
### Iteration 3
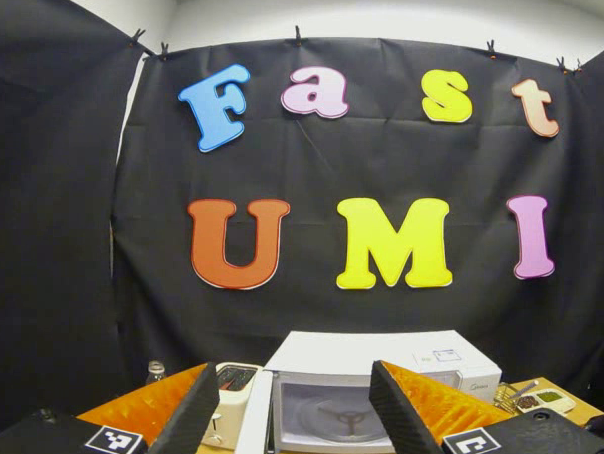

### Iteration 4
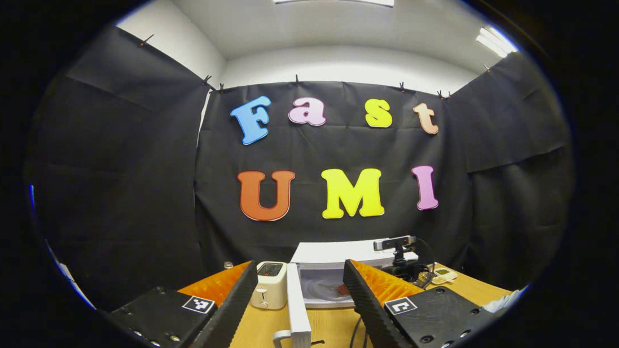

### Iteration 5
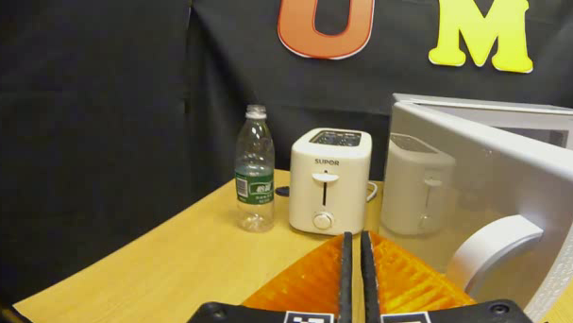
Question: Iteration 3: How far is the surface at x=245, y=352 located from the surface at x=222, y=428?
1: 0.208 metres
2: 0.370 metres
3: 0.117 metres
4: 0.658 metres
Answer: 2: 0.370 metres

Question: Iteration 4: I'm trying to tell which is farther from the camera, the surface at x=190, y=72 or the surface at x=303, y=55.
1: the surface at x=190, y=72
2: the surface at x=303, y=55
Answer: 2: the surface at x=303, y=55

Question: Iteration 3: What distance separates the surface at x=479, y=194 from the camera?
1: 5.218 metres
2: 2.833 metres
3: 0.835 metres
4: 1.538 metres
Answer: 3: 0.835 metres

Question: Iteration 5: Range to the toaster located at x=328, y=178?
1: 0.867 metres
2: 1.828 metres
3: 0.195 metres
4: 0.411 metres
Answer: 4: 0.411 metres

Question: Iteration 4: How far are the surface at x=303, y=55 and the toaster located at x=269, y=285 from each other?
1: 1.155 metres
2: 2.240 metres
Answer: 2: 2.240 metres

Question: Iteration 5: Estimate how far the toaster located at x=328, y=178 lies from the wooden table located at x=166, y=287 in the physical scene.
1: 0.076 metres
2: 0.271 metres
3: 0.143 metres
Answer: 2: 0.271 metres

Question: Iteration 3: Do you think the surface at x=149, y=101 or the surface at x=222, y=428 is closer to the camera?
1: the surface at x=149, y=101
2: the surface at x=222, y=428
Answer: 2: the surface at x=222, y=428

